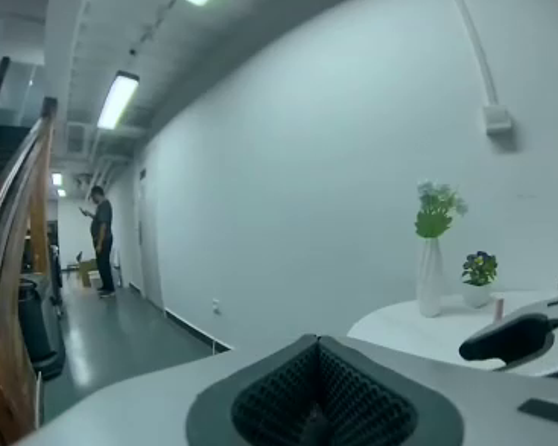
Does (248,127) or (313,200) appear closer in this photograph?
(313,200)

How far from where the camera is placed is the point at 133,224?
3366 mm

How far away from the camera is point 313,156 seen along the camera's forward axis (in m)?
1.08

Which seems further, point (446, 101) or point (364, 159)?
point (364, 159)

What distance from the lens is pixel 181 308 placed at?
219.9 cm

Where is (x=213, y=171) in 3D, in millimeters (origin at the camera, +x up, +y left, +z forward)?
(381, 488, 1687)

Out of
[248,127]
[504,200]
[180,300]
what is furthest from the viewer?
[180,300]

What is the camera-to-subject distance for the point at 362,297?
0.92m

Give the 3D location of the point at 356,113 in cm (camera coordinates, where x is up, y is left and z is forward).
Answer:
(48.5, -33.0, 91.5)

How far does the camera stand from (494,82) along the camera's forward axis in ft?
1.71

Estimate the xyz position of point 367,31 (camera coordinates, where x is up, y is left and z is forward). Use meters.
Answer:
(0.910, -0.385, 0.845)

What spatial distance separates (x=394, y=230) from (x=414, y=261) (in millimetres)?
141

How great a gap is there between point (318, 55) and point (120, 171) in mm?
4250

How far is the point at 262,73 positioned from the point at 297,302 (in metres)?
1.39

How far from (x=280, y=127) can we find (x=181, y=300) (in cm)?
187.8

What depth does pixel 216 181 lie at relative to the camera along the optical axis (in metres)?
1.66

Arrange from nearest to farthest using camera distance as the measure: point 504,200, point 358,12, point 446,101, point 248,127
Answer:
point 504,200
point 446,101
point 358,12
point 248,127

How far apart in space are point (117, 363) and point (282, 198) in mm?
1809

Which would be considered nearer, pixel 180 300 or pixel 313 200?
pixel 313 200

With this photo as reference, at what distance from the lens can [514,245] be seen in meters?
0.52

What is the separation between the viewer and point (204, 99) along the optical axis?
1822 mm

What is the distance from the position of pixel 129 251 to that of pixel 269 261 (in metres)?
3.34

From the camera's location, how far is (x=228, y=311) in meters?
1.61
